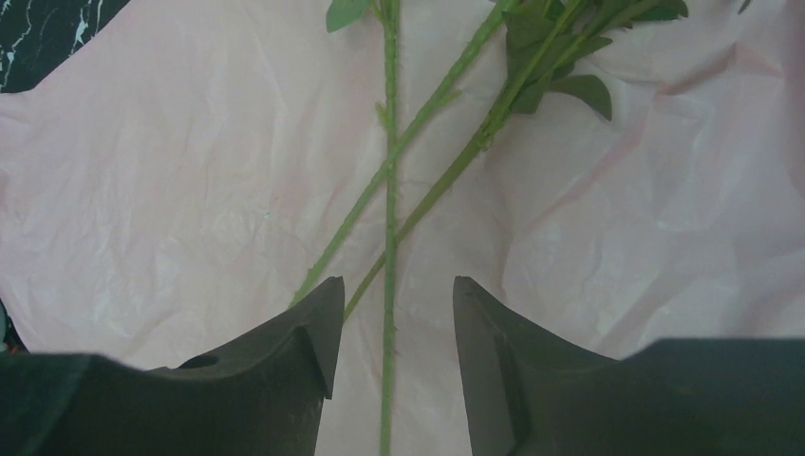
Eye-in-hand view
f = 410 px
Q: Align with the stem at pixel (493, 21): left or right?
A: right
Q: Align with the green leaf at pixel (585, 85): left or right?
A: right
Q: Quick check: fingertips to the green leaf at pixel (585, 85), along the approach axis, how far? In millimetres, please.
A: 80 mm
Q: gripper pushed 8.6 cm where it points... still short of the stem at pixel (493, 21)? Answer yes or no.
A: yes
